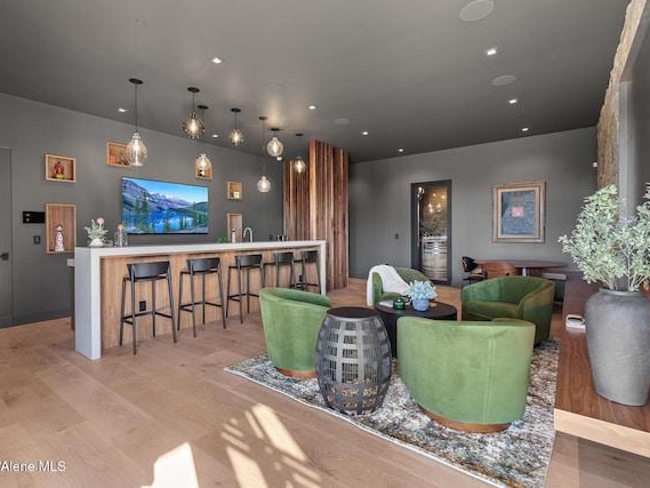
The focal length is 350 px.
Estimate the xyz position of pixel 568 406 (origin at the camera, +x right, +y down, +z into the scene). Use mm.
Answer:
(964, 644, 1419)

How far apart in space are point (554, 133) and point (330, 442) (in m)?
7.40

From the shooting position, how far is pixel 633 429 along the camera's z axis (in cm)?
127

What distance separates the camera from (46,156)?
5.12m

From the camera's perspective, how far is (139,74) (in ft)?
13.8

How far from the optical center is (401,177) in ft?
29.5

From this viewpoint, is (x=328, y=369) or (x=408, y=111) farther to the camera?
(x=408, y=111)

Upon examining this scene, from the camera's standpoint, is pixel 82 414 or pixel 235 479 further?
pixel 82 414

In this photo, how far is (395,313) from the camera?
11.0 ft

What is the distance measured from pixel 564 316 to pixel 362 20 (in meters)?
3.06

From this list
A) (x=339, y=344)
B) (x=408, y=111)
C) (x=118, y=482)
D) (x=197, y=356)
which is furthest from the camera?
(x=408, y=111)

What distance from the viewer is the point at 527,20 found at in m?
3.28

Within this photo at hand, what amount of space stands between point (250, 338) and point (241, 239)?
447 centimetres

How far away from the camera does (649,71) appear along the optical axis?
2.51m

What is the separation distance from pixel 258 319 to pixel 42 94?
14.3ft

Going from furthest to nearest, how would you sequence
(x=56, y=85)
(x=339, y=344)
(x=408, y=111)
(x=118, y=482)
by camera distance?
(x=408, y=111) → (x=56, y=85) → (x=339, y=344) → (x=118, y=482)

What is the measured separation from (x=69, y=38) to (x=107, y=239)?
350cm

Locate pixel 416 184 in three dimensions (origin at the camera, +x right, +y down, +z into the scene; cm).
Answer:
(227, -148, 880)

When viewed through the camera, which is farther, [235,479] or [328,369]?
[328,369]

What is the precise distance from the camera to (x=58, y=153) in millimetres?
5303

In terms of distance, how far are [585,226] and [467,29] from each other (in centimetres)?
281

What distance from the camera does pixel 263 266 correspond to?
552 cm

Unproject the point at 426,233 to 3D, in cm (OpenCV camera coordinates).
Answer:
(251, -25, 875)
